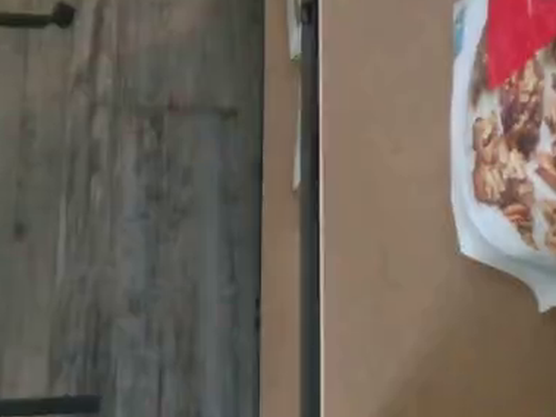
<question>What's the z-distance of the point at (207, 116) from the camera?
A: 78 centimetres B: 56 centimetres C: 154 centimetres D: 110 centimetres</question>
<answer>D</answer>
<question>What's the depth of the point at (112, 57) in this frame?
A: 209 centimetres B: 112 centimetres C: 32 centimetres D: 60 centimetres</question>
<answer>B</answer>
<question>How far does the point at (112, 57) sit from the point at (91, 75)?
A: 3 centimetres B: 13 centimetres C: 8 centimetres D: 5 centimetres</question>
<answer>A</answer>
